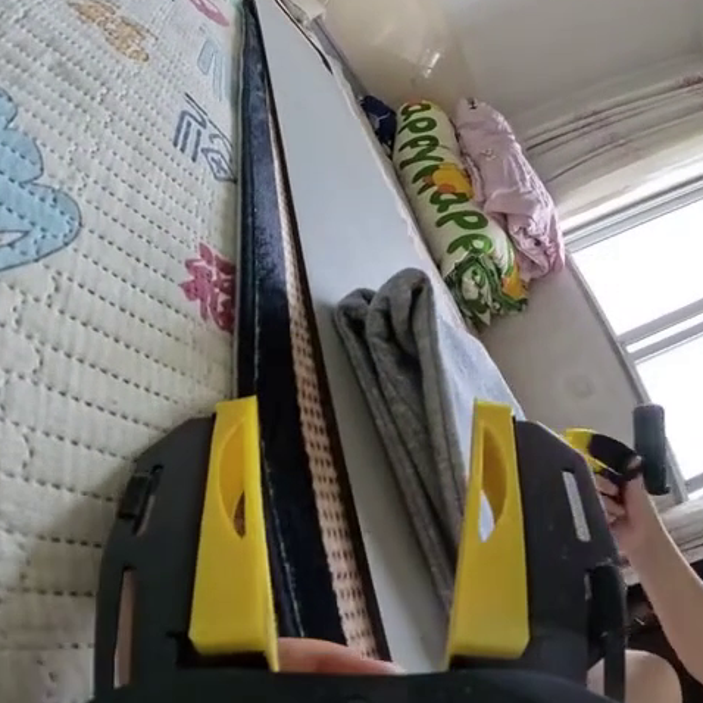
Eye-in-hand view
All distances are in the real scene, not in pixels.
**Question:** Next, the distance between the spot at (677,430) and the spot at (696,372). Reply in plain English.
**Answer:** Best guess: 0.33 meters.

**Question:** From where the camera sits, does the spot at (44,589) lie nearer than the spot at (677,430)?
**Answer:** Yes

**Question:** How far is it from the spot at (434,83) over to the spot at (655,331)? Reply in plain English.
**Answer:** It's about 1.88 meters.

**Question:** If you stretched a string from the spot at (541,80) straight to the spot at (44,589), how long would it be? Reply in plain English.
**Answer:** I get 3.11 meters.

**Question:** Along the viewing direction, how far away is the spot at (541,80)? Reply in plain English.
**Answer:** It's roughly 2.21 meters from the lens.

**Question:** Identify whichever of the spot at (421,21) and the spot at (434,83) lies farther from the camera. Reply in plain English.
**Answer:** I'd go with the spot at (434,83).

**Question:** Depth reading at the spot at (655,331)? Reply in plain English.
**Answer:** Maybe 1.82 meters.

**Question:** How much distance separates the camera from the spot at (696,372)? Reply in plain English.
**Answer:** Close to 1.66 meters.

